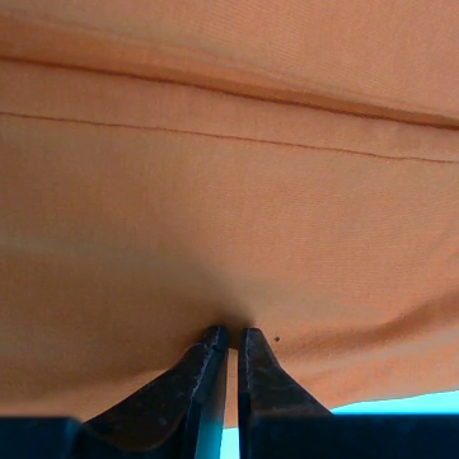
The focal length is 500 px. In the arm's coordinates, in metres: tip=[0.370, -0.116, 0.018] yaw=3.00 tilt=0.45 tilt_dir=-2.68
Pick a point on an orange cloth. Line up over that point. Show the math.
Orange cloth: at (396, 172)
Where the gripper would land: (231, 338)
Error right in the image ~ 0.047 m
Error up in the image ~ 0.046 m
Image right, in the arm's axes = (cos(yaw), sin(yaw)) = (cos(3.00), sin(3.00)) = (-0.990, 0.141)
Image up, in the arm's axes = (-sin(yaw), cos(yaw)) = (-0.141, -0.990)
Move = error right * image right + error up * image up = 0.047 * (-0.990, 0.141) + 0.046 * (-0.141, -0.990) = (-0.053, -0.039) m
Goal = tip + move = (0.370, -0.116) + (-0.053, -0.039) = (0.317, -0.155) m
Distance to move = sqrt((-0.053)**2 + (-0.039)**2) = 0.066 m
Already lined up (within 0.02 m)? 0.066 >= 0.02, so no
